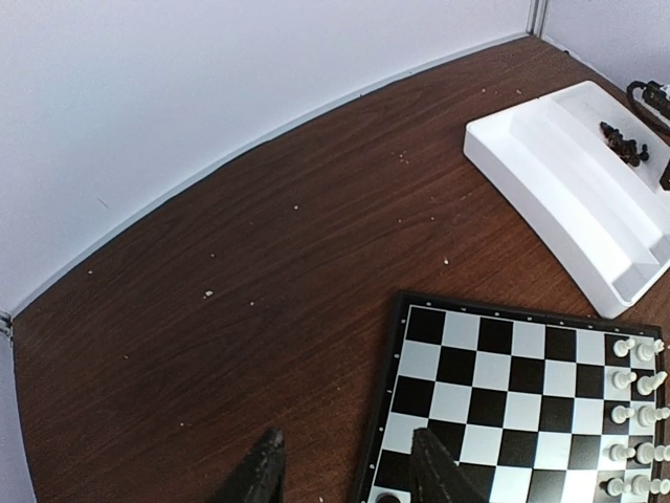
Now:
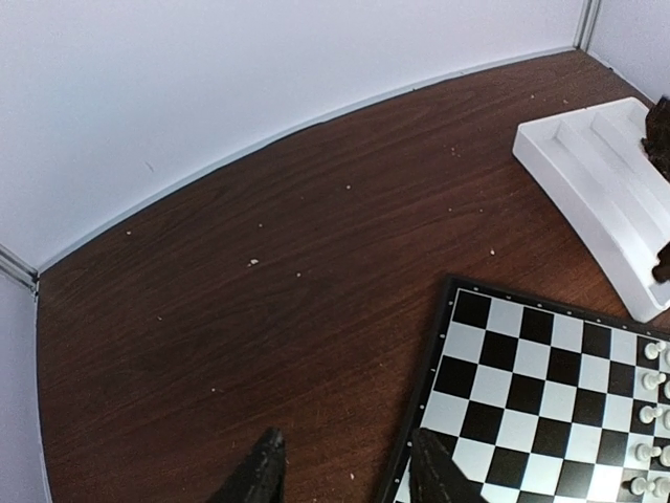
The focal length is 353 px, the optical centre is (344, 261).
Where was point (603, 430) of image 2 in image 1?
[573, 435]
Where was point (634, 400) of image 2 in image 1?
[605, 401]
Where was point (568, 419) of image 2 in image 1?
[535, 428]
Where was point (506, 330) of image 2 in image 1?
[462, 344]
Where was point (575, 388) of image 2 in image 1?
[540, 396]
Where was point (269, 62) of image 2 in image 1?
[208, 86]
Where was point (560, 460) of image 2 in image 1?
[529, 470]
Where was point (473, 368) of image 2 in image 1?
[431, 386]
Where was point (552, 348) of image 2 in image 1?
[513, 357]
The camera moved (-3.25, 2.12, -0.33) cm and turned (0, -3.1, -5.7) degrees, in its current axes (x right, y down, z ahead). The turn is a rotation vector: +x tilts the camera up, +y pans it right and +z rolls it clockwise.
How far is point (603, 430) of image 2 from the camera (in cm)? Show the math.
In image 1: (573, 435)
Lens distortion: too large to triangulate
Estimated depth ≈ 22.2 cm
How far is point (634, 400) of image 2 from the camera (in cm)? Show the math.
In image 1: (605, 401)
Lens distortion: too large to triangulate
Estimated depth ≈ 22.6 cm
